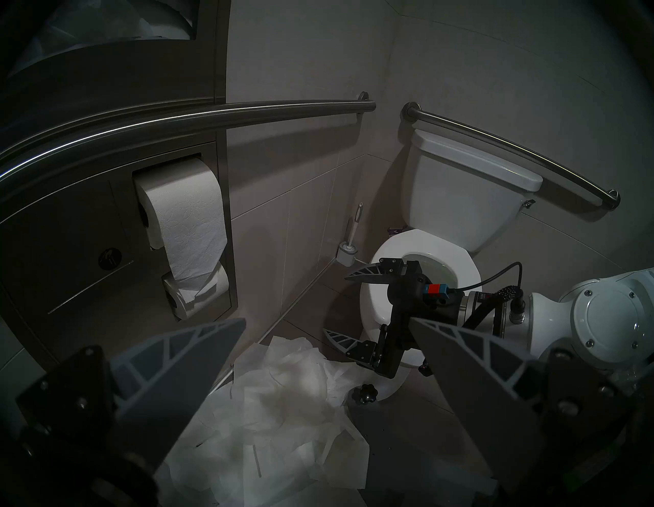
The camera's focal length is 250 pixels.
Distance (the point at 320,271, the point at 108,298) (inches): 40
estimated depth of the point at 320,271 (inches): 52
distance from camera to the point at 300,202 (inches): 32
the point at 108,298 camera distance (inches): 14
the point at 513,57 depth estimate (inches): 27
